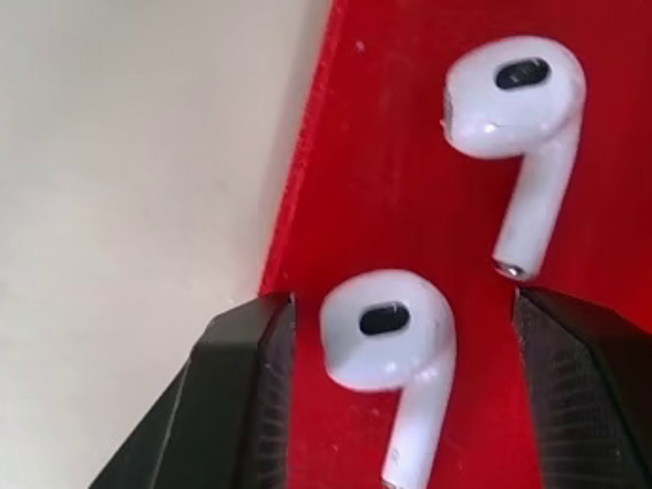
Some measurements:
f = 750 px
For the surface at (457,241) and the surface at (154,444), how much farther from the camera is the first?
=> Approx. 4.4 cm.
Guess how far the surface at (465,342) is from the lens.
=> Approx. 11.2 cm.
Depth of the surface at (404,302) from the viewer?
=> Approx. 10.4 cm.
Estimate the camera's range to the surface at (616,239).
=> Approx. 11.2 cm.
